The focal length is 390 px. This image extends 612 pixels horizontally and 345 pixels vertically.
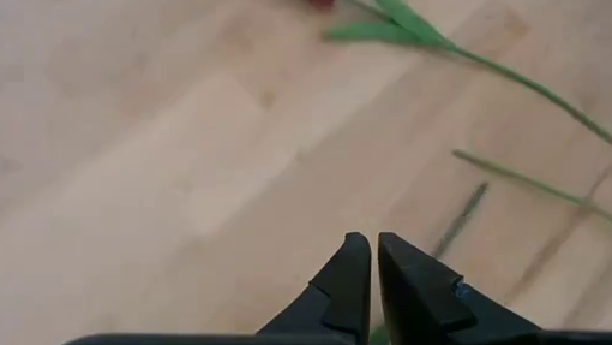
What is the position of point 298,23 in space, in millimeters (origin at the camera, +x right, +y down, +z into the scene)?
(-6, -124, 329)

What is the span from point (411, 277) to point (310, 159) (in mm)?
229

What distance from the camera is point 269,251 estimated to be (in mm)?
278

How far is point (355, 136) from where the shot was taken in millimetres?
310

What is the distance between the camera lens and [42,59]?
293 mm

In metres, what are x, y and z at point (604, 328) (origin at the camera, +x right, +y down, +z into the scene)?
(0.247, 0.129, 0.297)

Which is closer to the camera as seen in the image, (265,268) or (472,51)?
(265,268)

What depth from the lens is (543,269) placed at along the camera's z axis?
0.303 m

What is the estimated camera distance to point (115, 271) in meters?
0.263

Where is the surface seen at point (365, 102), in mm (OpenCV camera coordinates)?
(49, -57, 319)

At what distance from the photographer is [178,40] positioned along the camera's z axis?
0.311 m

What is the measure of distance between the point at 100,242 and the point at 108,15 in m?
0.171

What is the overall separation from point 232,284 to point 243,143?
0.335 feet

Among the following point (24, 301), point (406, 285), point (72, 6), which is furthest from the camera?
point (72, 6)

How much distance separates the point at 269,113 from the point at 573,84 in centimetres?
29.1

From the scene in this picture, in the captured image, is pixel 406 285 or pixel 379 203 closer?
pixel 406 285

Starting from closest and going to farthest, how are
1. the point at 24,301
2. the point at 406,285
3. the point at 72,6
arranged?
the point at 406,285
the point at 24,301
the point at 72,6

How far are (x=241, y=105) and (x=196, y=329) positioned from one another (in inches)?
6.44

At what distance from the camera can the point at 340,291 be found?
2.71 inches

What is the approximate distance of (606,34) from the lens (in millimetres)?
379

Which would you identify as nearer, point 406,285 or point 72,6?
point 406,285

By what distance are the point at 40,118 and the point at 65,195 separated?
0.190 ft

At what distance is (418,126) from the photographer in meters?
0.320
